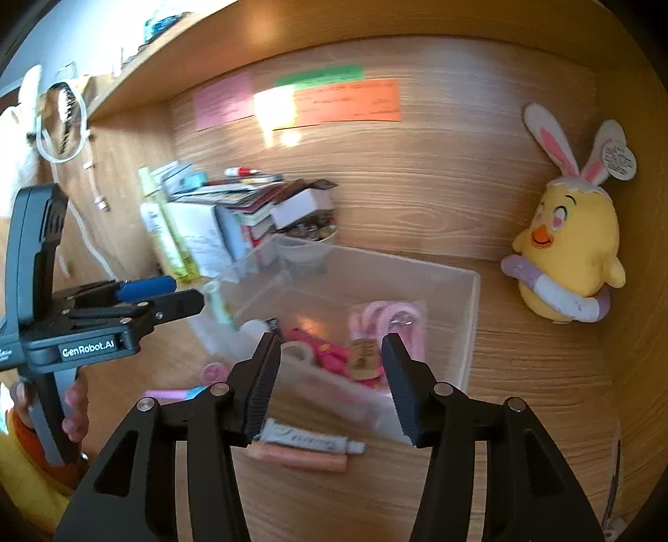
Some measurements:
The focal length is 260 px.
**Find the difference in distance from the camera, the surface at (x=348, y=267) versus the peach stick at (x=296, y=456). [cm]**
13.8 cm.

